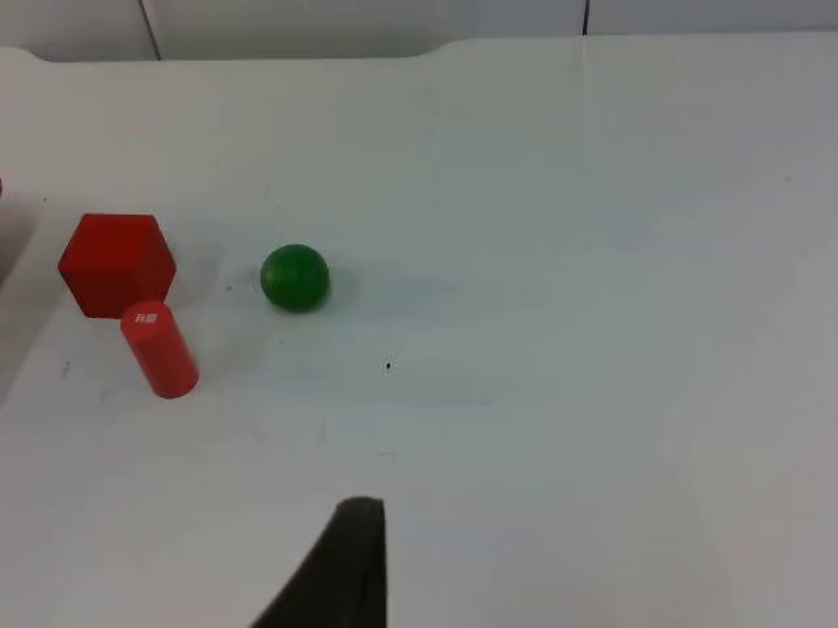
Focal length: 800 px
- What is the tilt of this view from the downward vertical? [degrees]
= 42
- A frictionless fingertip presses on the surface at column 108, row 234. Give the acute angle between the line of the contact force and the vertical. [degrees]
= 1
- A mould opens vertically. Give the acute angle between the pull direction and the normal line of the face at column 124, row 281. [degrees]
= 88
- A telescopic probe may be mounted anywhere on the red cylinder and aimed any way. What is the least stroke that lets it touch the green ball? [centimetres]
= 6
